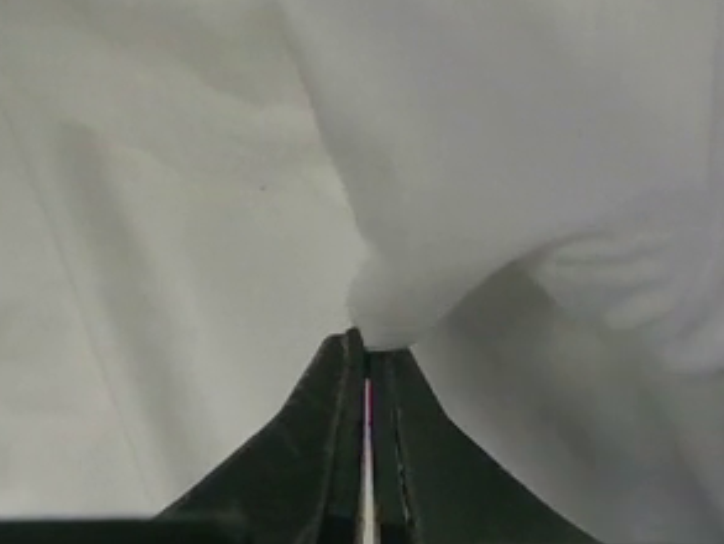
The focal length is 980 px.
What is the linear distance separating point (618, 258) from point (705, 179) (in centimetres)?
1.6

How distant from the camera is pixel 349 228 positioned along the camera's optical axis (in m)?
0.162

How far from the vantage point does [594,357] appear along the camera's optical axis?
14.4 centimetres

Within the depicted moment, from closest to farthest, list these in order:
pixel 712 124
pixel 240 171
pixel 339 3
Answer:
pixel 712 124 < pixel 339 3 < pixel 240 171

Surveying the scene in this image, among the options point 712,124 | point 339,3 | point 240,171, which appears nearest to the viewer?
point 712,124

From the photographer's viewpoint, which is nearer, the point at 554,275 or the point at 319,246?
the point at 554,275

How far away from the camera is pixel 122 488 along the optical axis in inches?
8.58

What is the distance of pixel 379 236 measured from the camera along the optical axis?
0.509ft

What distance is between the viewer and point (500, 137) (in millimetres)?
141

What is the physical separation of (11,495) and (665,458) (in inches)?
6.63

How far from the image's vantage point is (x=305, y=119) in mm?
160

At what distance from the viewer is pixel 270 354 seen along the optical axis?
0.182 m

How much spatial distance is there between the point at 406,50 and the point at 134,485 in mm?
120

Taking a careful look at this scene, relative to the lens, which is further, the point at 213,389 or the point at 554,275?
the point at 213,389

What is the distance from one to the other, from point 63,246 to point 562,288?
0.356 ft

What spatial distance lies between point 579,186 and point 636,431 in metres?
0.037

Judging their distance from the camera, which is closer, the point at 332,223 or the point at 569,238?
the point at 569,238

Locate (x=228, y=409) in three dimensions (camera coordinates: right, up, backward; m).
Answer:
(-0.026, -0.027, -0.192)

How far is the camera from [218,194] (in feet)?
0.590

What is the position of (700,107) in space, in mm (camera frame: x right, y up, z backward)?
(45, 22, -127)

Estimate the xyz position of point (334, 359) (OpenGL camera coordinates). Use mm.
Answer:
(-4, -12, -134)

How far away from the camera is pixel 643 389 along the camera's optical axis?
140 mm

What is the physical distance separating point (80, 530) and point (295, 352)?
0.470ft
